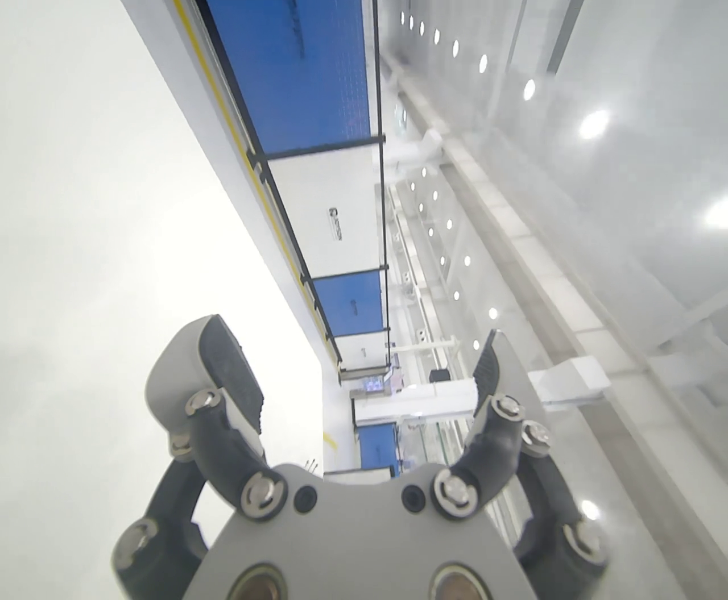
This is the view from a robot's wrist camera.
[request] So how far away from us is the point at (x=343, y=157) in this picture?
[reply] 185.7cm.
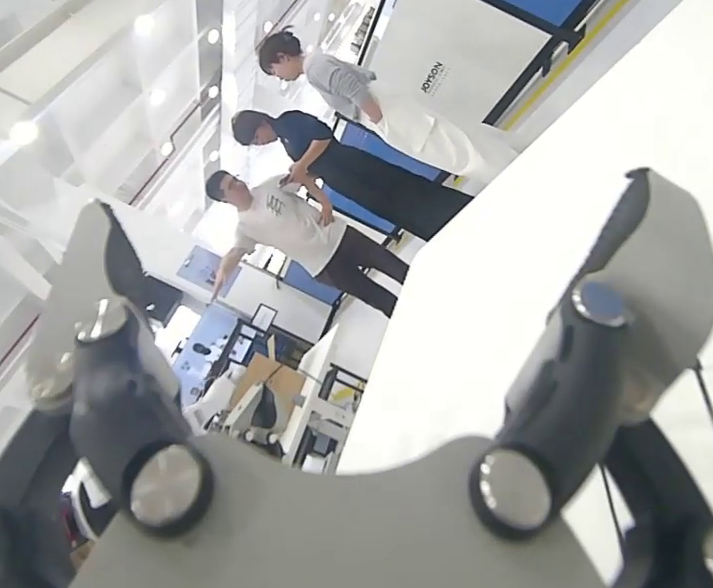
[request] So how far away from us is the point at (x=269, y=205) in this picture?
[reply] 234.3cm.
